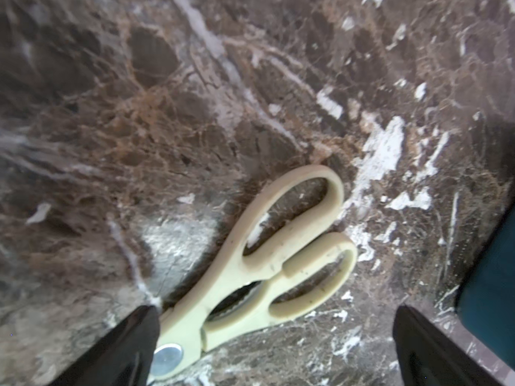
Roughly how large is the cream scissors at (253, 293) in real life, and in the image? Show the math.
True span ≈ 11.3 cm
Opposite edges: (196, 360), (343, 189)
Apparent span = sqrt((343 - 196)^2 + (360 - 189)^2) = 225 px
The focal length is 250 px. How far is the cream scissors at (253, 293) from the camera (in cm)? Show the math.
Depth = focal length * true span / apparent span = 250 * 11.3 / 225 = 12.6 cm
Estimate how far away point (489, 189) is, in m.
0.230
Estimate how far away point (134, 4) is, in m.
0.081
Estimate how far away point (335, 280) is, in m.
0.162
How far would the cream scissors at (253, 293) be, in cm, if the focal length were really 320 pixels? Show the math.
Depth = focal length * true span / apparent span = 320 * 11.3 / 225 = 16.1 cm
